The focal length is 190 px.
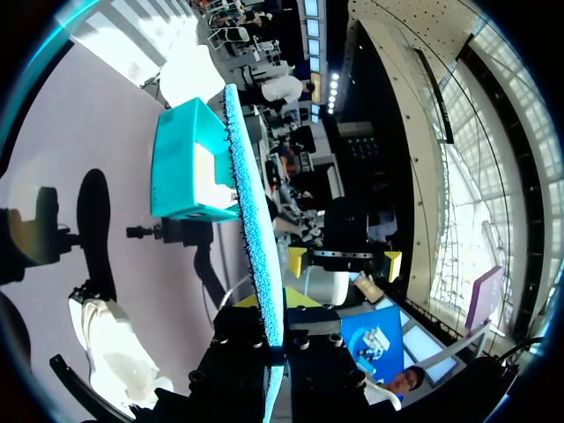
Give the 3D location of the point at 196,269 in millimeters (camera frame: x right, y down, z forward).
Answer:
(-260, 167, 526)

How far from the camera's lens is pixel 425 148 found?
160.08 inches

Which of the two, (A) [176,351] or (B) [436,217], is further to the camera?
(B) [436,217]

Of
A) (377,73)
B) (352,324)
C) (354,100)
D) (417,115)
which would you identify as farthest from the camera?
(354,100)

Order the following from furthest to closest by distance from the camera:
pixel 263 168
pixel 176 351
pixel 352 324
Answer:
1. pixel 263 168
2. pixel 352 324
3. pixel 176 351

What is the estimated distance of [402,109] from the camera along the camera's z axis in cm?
432.3

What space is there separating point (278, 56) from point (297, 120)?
2612 mm

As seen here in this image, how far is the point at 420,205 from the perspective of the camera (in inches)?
177.29

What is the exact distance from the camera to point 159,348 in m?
0.28

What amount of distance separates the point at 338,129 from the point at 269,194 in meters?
5.70

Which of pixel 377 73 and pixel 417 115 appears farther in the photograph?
pixel 377 73

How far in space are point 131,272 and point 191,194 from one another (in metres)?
0.21

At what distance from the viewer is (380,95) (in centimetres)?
512.5

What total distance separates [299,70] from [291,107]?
1.47 metres

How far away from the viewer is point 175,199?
1.178ft

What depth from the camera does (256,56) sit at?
10.153 feet

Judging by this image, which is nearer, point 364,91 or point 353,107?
point 364,91

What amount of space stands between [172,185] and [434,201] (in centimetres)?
605.9

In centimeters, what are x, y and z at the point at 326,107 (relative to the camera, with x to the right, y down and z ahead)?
(182.5, -428.1, 631.0)

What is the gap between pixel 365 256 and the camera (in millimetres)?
234

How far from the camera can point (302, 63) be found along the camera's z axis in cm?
472.0

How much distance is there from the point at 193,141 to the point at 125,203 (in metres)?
0.20

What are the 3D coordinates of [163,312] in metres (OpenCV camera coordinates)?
(-0.279, 0.231, 0.338)
